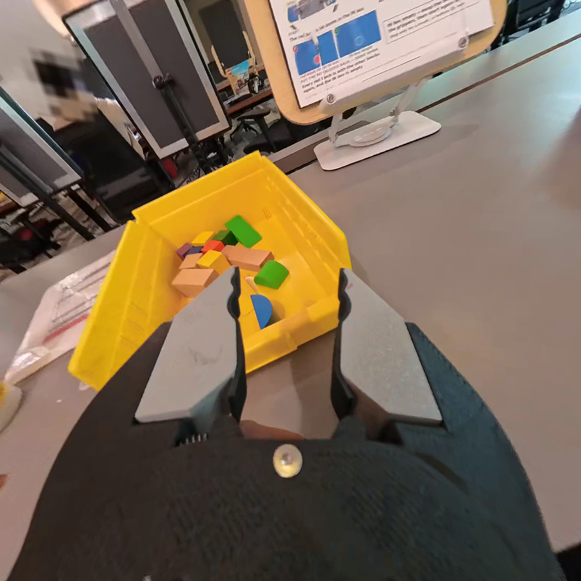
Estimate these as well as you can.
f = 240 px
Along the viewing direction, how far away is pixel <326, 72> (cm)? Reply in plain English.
Pixel <326, 72> sits about 36.4 centimetres away.
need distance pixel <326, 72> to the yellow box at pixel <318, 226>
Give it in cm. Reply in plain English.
~31.2 centimetres
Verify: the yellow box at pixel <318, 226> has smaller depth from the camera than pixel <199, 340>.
No.
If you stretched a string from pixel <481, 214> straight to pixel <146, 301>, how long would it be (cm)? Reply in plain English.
Just about 39.7 centimetres.
